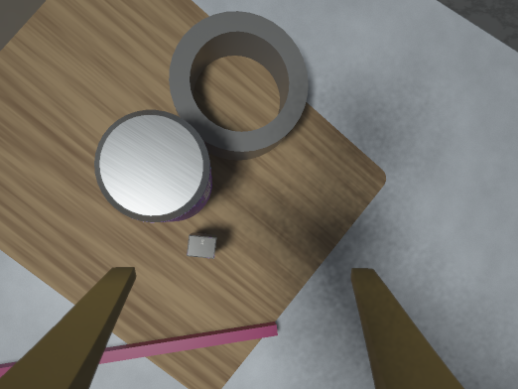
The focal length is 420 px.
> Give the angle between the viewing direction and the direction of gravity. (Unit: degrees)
7
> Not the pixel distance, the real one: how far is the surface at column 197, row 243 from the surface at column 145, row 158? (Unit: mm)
89
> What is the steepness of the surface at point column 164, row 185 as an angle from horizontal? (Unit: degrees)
0
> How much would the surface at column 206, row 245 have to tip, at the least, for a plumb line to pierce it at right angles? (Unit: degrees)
0
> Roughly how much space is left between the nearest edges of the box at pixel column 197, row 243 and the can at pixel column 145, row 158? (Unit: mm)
13
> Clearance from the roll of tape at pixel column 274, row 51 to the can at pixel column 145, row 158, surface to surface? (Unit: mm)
6
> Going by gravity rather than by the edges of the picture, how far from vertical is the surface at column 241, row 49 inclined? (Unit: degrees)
0
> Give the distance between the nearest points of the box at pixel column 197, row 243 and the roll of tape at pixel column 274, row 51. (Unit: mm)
67
